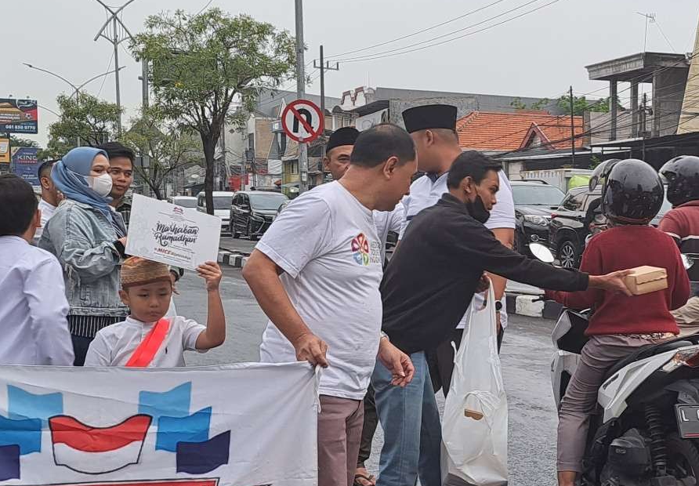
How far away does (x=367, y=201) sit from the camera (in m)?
4.59

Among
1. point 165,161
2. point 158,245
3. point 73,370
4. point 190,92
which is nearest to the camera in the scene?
point 73,370

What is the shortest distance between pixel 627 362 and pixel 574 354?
90 cm

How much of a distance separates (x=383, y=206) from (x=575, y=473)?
1.93 metres

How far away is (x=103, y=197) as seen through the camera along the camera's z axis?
260 inches

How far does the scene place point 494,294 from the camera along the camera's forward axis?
598 centimetres

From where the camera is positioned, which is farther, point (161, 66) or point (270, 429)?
point (161, 66)

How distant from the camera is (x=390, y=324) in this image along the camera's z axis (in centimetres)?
530

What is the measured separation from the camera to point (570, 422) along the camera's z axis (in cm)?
581

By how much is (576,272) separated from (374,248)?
1142 millimetres

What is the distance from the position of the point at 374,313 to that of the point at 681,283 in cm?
202

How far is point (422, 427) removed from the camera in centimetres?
549

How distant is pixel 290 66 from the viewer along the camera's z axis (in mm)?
49477

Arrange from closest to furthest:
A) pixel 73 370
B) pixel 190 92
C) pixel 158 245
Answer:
pixel 73 370, pixel 158 245, pixel 190 92

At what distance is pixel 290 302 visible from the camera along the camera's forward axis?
438 cm

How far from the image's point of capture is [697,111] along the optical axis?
40.2 meters

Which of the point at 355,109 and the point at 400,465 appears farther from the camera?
the point at 355,109

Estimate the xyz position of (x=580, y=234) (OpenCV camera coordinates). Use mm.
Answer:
(4138, -166, 22165)

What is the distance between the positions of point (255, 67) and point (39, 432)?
45.8 m

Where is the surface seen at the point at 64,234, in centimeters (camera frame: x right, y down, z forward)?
(-138, -3, 641)

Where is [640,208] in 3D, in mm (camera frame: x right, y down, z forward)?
(1354, -165, 5721)

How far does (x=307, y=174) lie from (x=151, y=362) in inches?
972

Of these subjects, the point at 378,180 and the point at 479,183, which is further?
the point at 479,183
